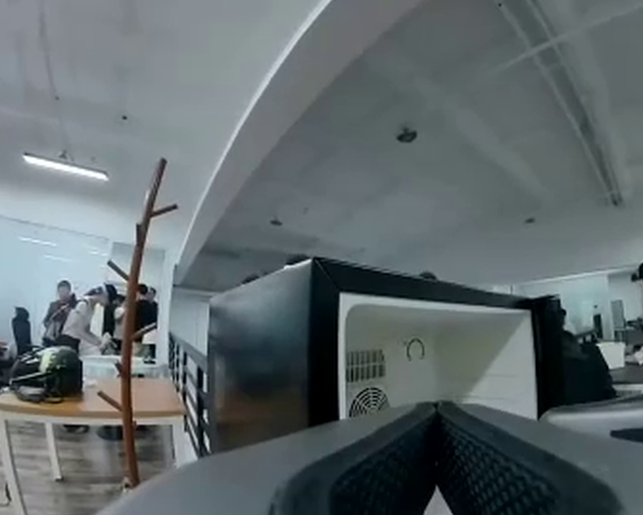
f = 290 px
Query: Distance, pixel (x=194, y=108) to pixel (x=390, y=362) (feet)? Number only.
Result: 10.4
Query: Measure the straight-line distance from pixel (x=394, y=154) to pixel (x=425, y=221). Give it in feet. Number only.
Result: 5.9
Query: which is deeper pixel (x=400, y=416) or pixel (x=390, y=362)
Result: pixel (x=390, y=362)
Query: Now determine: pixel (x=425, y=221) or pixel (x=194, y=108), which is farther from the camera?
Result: pixel (x=425, y=221)
